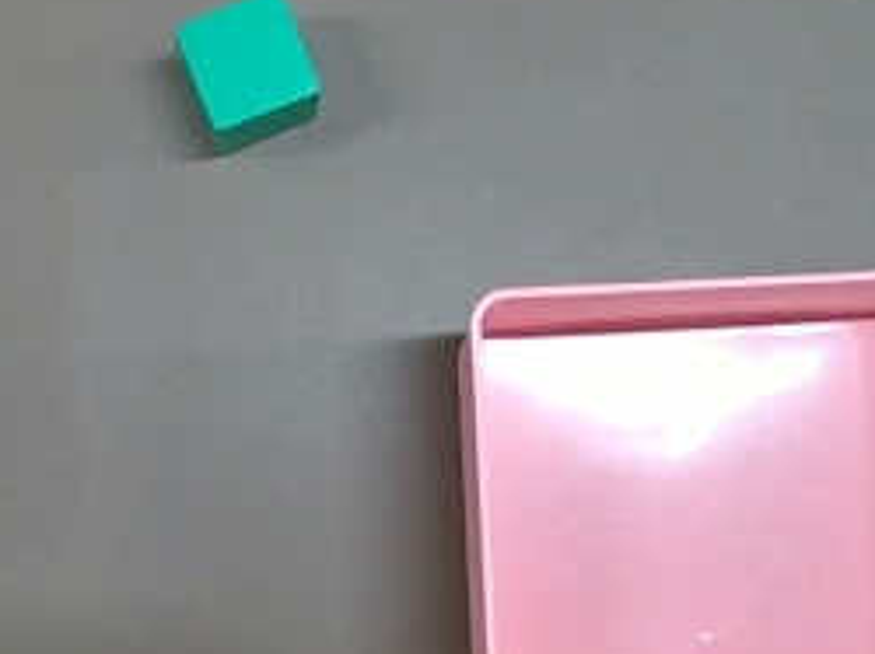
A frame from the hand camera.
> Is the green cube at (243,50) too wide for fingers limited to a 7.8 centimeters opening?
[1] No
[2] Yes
[1] No
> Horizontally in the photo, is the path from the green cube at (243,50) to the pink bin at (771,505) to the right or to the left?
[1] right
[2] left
[1] right
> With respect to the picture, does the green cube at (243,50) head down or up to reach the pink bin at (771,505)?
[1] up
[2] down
[2] down
